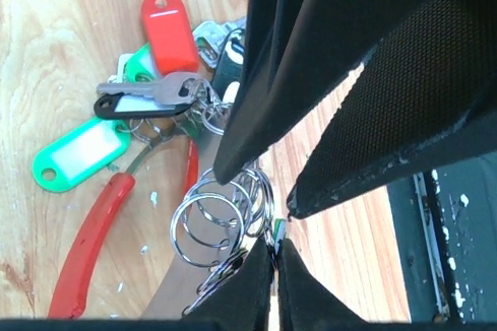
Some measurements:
The red tag seen at (166, 26) is the target; the vertical direction the green tag seen at (94, 144) needs to travel in the image is up.
the way the green tag seen at (94, 144) has to move sideways to be horizontally centred in the shot: right.
For the red tag seen at (166, 26) to be centred across the width of the image, it must move to the right.
